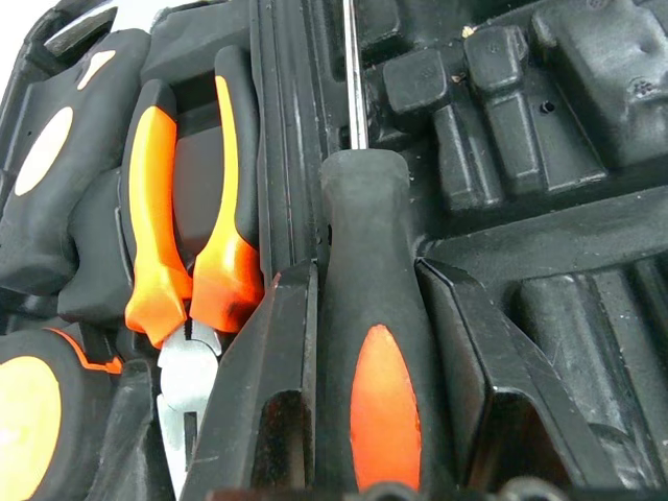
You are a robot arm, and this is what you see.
Is the point at [451, 458] farther from the camera than the point at [565, 212]? (yes/no)

No.

Estimate the true distance between the point at [562, 324] and the point at [245, 363]. Roughly is fine.

7cm.

If I'm looking through this camera, how far away is the point at [577, 296]? Roughly is fine.

9cm.

what is distance of the point at [9, 110] to the camera
Roughly is fine.

17cm.

Depth to the point at [562, 324], please. Roughly is fine.

9cm.

From where this photo was taken, how far away is the point at [245, 363]? Roughly is fine.

6cm.

How far from the point at [565, 212] is the point at [9, 110]? Roughly is fine.

21cm.

I'm wondering how far the point at [577, 296] is from the point at [500, 246]. Roughly is fine.

2cm.

